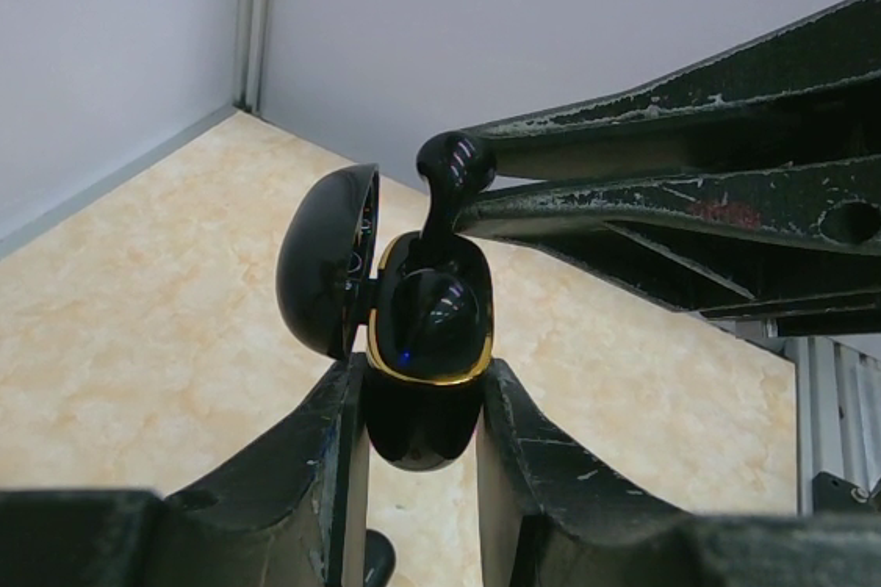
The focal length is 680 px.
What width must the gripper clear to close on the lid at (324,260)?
1.6 centimeters
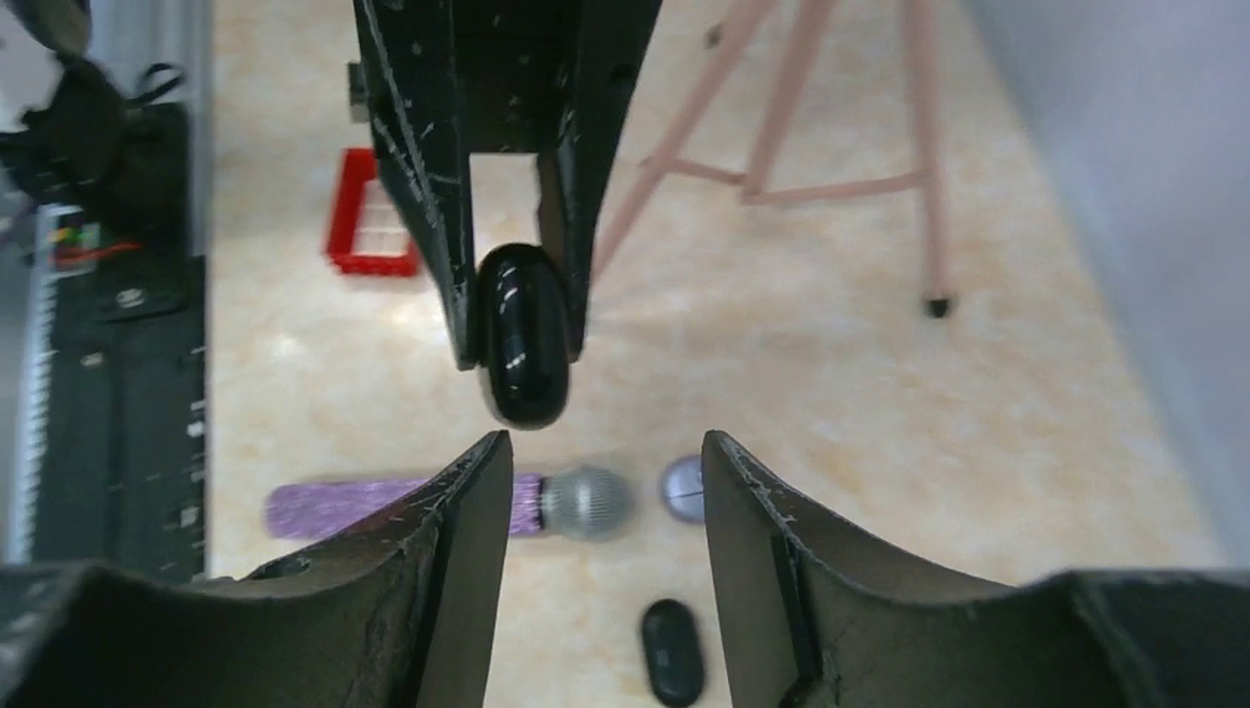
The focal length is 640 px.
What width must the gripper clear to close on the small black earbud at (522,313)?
2.3 centimeters
